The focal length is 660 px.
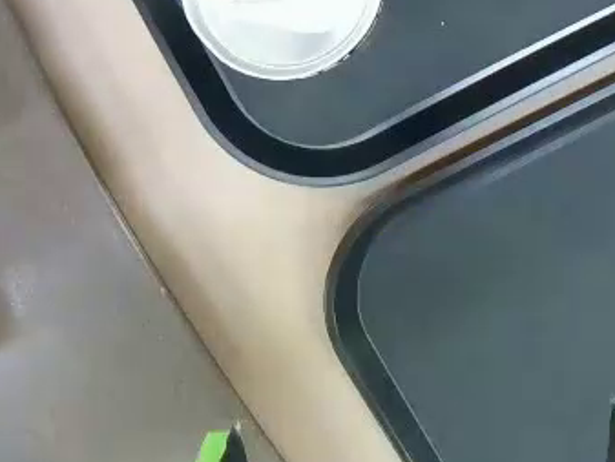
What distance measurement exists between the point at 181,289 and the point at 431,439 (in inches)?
5.77

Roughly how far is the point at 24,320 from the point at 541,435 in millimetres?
277

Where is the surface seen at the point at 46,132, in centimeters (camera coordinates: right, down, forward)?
(-12.5, -4.7, 29.7)

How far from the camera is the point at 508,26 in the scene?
0.862 feet

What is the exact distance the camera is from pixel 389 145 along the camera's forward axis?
28.0 cm

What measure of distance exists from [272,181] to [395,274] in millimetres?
70

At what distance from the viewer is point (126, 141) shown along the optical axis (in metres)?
0.30

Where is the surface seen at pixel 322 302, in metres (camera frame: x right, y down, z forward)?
(0.007, 0.033, 0.308)

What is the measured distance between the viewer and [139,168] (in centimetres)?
30.0

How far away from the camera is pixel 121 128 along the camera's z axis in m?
0.30

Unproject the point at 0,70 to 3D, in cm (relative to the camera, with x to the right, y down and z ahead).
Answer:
(-15.0, -7.8, 29.2)

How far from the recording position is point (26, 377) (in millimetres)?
337

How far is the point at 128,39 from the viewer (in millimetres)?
284

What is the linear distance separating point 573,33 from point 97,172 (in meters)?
0.23

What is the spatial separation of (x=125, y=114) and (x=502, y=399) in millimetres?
228

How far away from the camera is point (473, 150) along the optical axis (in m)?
0.28

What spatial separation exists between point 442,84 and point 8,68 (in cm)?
20.4

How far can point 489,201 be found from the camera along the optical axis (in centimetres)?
28.4
